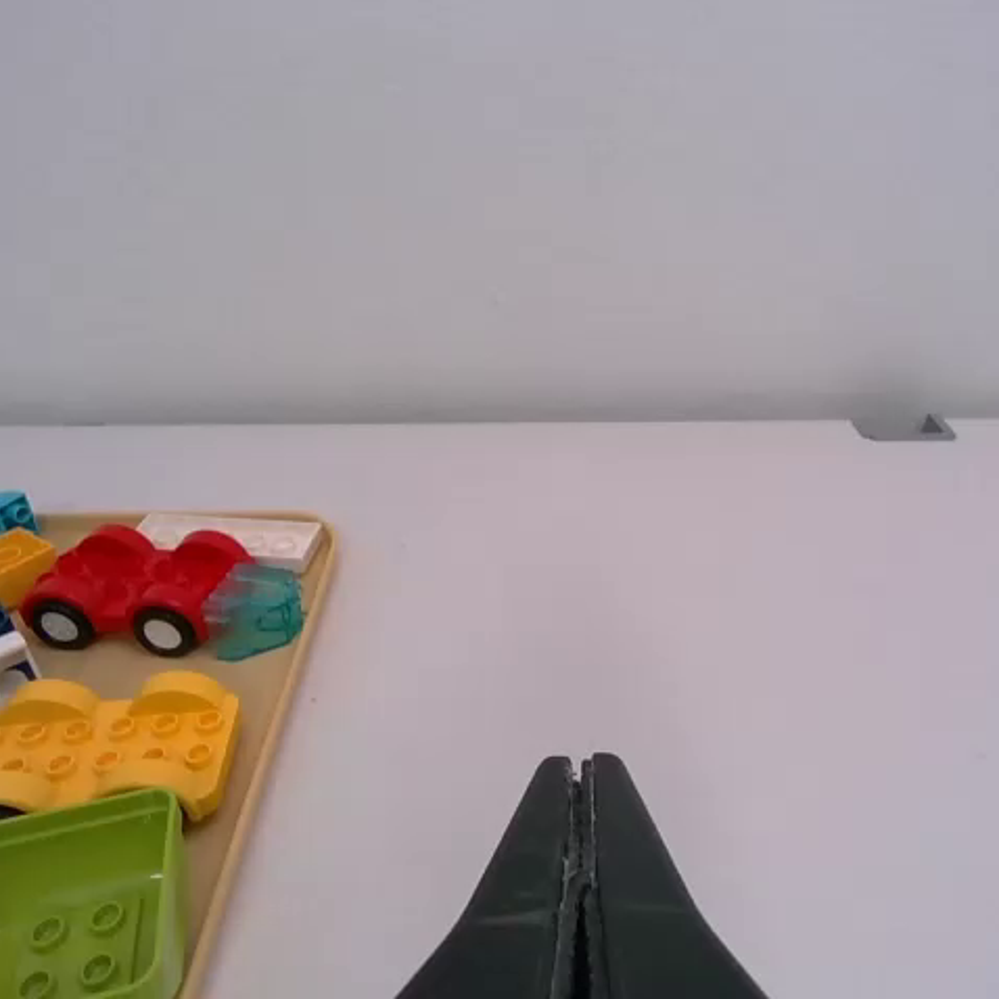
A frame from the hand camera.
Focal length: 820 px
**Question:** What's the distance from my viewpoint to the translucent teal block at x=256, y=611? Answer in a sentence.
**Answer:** The distance from the camera to the translucent teal block at x=256, y=611 is 14.2 inches.

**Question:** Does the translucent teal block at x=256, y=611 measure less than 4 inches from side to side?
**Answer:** Yes.

